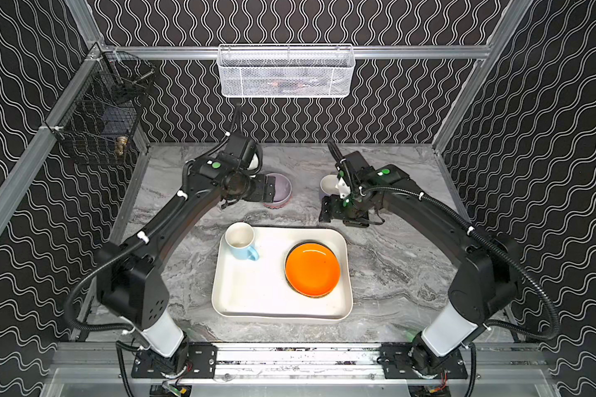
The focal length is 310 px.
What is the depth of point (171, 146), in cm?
123.3
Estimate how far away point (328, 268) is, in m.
0.873
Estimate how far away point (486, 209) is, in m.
0.978
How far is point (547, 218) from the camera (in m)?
0.749
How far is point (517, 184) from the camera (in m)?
0.850
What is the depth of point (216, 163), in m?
0.587
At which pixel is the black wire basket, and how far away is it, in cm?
(99, 121), 96.6 cm
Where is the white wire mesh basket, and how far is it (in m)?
(285, 71), 0.617 m
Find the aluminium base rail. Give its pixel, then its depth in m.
(241, 363), 0.770 m
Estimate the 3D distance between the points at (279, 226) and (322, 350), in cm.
37.0
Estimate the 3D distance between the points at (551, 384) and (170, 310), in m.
0.958
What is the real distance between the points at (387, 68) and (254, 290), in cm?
81.3
